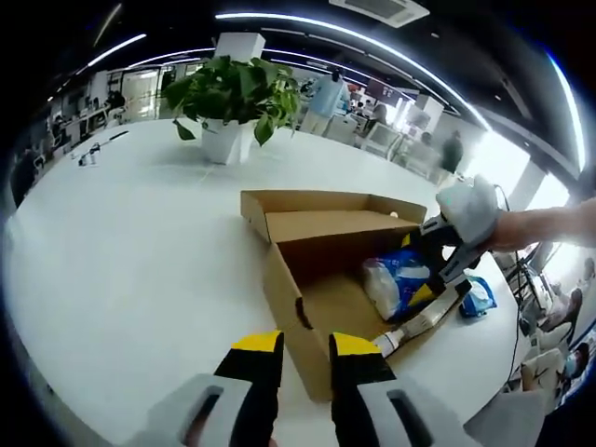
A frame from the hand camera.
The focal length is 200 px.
Prompt: Estimate the camera's range to the potted plant at (232,98).
Options: 62.8 centimeters | 29.5 centimeters | 43.0 centimeters
Response: 29.5 centimeters

Prompt: The point at (421,118) and the soft blue-and-white tissue pack at (397,285): which one is nearer to the camera?
Options: the point at (421,118) | the soft blue-and-white tissue pack at (397,285)
Response: the soft blue-and-white tissue pack at (397,285)

Prompt: distance camera the point at (226,201)
Options: 35.4 centimeters | 11.7 centimeters | 20.3 centimeters
Response: 35.4 centimeters

Prompt: Range to the point at (212,228)?
Options: 29.8 centimeters | 18.9 centimeters | 12.0 centimeters | 7.6 centimeters
Response: 29.8 centimeters

Prompt: How far back from the lens is the point at (173,346)?
Options: 15.9 centimeters | 26.7 centimeters
Response: 15.9 centimeters

